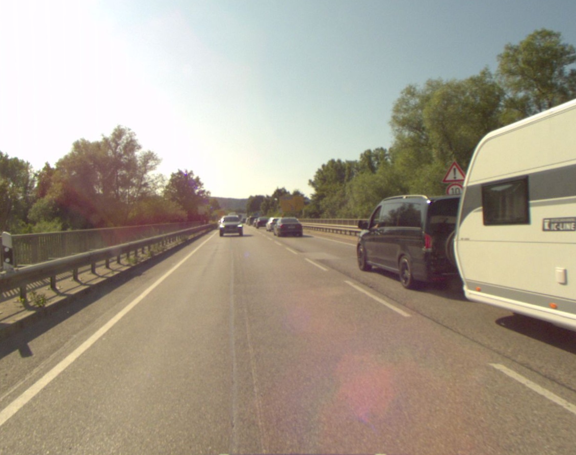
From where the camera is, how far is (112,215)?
162 ft

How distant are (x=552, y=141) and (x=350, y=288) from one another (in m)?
5.95

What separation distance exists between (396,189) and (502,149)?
1541 inches

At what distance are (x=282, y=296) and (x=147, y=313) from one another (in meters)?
2.85

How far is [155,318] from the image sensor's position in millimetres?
7528

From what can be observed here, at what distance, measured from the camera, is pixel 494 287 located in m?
6.14

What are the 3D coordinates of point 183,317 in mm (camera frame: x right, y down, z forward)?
(-1817, 1502, 7600)

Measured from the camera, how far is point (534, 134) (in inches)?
205

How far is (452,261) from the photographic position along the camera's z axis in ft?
27.3

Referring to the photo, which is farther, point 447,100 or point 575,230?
point 447,100

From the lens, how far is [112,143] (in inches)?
2050

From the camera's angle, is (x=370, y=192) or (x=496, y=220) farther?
(x=370, y=192)

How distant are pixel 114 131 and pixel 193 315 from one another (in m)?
50.3

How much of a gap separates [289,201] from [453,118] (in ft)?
145

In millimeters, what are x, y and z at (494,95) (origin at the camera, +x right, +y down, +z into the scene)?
(17031, -11270, 42525)

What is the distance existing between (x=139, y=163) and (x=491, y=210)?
59.7 m

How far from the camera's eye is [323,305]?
8.48 meters

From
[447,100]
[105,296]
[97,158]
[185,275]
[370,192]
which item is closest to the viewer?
[105,296]

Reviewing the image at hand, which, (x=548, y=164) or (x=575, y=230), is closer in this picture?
(x=575, y=230)

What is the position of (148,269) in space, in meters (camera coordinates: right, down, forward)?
(-4.72, 1.37, 14.76)

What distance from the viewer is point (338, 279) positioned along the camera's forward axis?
11502 millimetres

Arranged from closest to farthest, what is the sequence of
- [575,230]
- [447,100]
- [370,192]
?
[575,230], [447,100], [370,192]

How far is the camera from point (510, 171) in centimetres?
567
